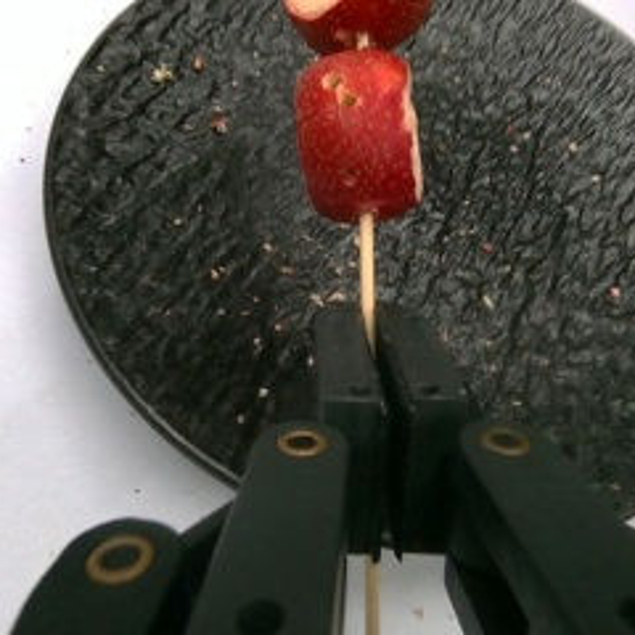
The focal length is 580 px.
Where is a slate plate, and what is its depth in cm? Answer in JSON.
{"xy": [572, 257], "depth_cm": 17.5}
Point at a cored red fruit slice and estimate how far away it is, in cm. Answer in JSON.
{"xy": [355, 112], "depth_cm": 8.1}
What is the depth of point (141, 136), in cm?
16.3
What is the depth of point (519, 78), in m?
0.202
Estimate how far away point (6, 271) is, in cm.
15.9
